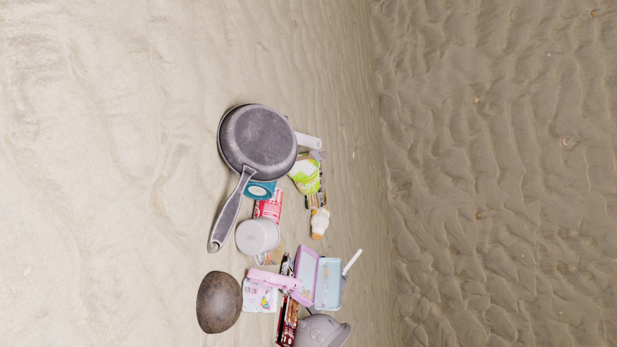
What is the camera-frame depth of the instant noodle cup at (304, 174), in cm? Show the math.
Edge pixels: (306, 152), (307, 195)
Real size parallel to the image plane: about 13.0 cm
Size in pixels = sqrt((307 - 306)^2 + (195 - 152)^2) = 43 px
Focal length: about 440 px
Depth = focal length * real size / size in pixels = 440 * 13.0 / 43 = 133.0 cm
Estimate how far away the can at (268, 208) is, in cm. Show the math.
Edge pixels: (278, 187), (273, 221)
Real size parallel to the image plane: about 8.3 cm
Size in pixels = sqrt((278 - 273)^2 + (221 - 187)^2) = 34 px
Depth = focal length * real size / size in pixels = 440 * 8.3 / 34 = 107.4 cm
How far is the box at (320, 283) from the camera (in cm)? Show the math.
Edge pixels: (312, 250), (312, 312)
Real size parallel to the image plane: about 18.1 cm
Size in pixels = 312 - 250 = 62 px
Depth = focal length * real size / size in pixels = 440 * 18.1 / 62 = 128.5 cm
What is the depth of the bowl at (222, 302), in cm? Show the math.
Edge pixels: (218, 270), (218, 333)
Real size parallel to the image plane: about 12.4 cm
Size in pixels = 333 - 270 = 63 px
Depth = focal length * real size / size in pixels = 440 * 12.4 / 63 = 86.6 cm
